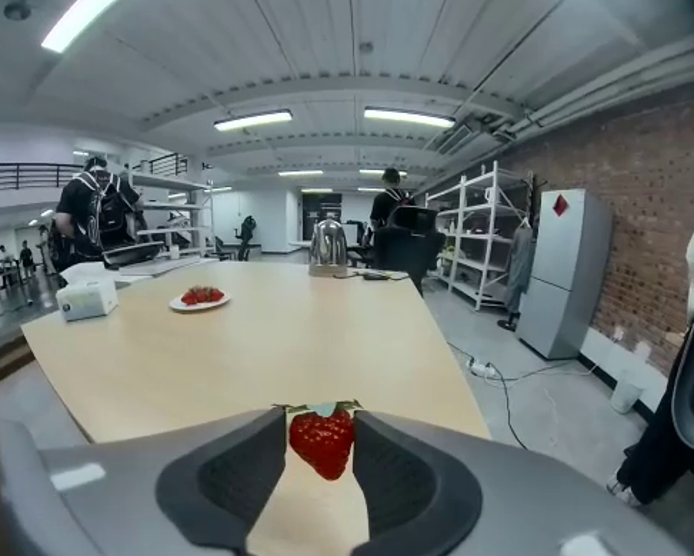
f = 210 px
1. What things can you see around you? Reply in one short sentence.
I can see a table with a plate of red fruit, a tissue box and a metal kettle, plus shelves, a fridge, a chair and some people.
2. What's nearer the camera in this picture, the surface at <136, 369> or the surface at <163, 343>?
surface at <136, 369>
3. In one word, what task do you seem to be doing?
Grasping
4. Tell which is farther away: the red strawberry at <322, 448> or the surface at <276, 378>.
surface at <276, 378>
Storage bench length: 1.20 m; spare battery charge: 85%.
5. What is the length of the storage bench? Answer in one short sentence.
The storage bench is 1.20 m long.
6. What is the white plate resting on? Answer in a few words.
On the light wooden table.
